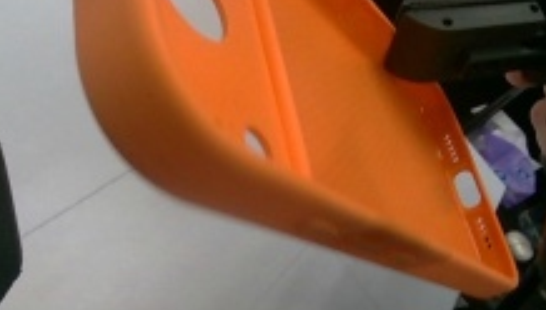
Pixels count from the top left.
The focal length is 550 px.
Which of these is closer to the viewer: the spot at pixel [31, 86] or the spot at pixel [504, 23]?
spot at pixel [504, 23]

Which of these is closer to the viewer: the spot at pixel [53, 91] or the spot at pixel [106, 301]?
spot at pixel [106, 301]

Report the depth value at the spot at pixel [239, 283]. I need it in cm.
27.1

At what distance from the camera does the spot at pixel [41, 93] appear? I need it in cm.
25.4

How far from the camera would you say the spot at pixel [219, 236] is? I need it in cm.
27.9

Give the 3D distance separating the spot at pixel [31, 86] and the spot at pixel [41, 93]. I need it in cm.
0.6

